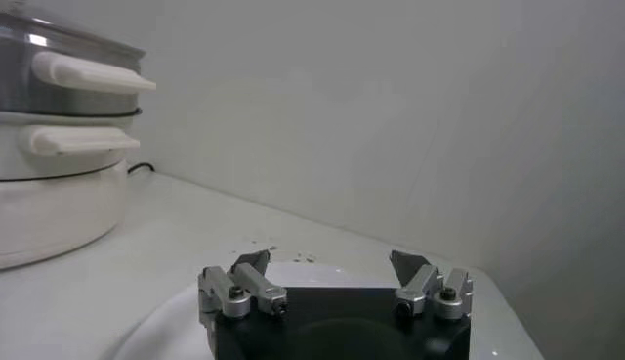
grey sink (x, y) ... grey sink not found
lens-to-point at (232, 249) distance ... 0.425 metres
